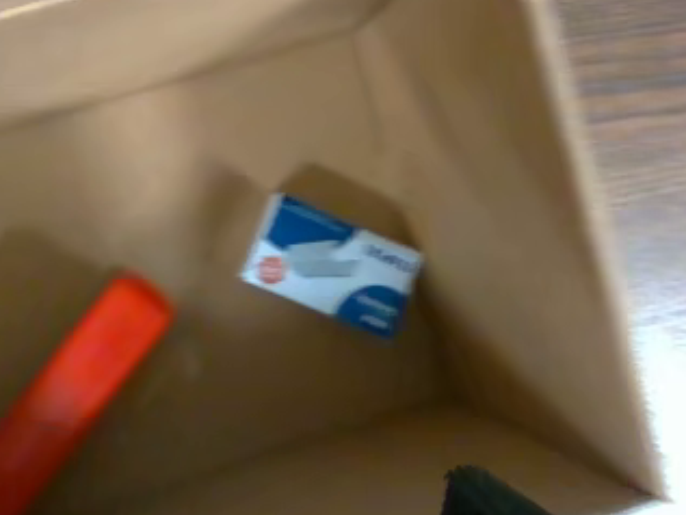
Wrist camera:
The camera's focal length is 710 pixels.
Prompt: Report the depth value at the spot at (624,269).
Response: 27.3 centimetres.

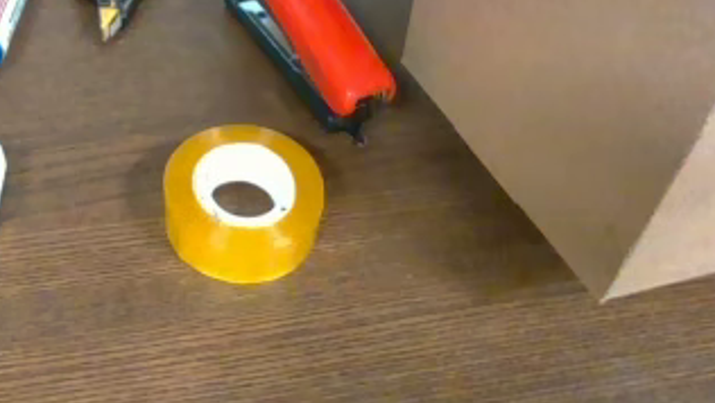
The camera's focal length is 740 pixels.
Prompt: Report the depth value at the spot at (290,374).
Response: 22.2 centimetres.

